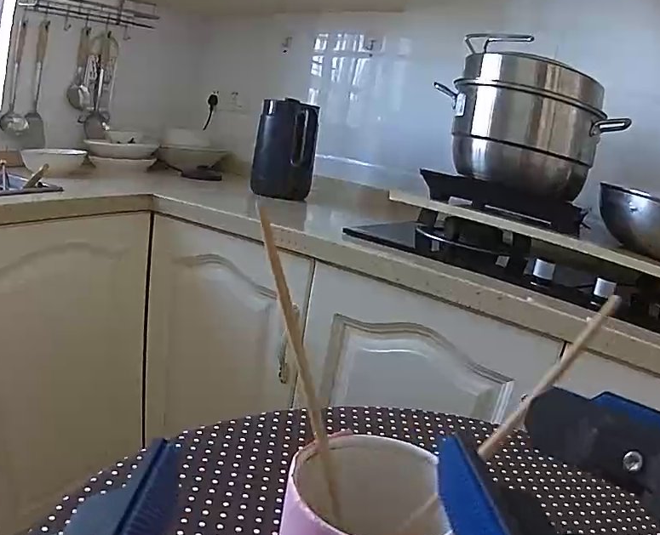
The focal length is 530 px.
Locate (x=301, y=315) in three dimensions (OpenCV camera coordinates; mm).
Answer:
(-45, 75, 819)

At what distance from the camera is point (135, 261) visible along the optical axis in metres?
0.964

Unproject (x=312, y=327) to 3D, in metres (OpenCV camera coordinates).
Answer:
(-0.028, 0.092, 0.811)

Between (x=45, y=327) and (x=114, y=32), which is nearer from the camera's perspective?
(x=45, y=327)

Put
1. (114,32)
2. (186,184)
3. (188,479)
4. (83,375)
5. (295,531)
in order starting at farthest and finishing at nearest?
(114,32) → (186,184) → (83,375) → (188,479) → (295,531)

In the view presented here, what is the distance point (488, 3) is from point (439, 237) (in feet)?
2.160

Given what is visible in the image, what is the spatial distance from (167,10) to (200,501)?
150.0 cm

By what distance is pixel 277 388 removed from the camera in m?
0.871

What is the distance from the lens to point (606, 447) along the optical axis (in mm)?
120

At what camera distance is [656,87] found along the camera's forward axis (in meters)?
0.914

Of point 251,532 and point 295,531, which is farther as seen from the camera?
point 251,532

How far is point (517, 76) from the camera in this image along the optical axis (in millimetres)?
767

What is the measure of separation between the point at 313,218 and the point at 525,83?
442 millimetres

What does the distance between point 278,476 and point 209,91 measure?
138.5 centimetres

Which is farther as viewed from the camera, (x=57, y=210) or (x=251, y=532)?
(x=57, y=210)

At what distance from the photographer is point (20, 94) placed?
3.686ft

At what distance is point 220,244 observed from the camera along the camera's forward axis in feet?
2.943

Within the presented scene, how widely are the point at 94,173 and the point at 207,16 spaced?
672mm

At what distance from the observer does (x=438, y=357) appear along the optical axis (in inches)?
27.79

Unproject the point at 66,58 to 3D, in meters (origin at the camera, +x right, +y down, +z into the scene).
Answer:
(-0.696, -0.579, 1.200)

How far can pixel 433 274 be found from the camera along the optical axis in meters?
0.693

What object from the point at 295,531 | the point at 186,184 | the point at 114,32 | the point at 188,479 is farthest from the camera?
the point at 114,32

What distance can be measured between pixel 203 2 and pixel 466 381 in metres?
1.221
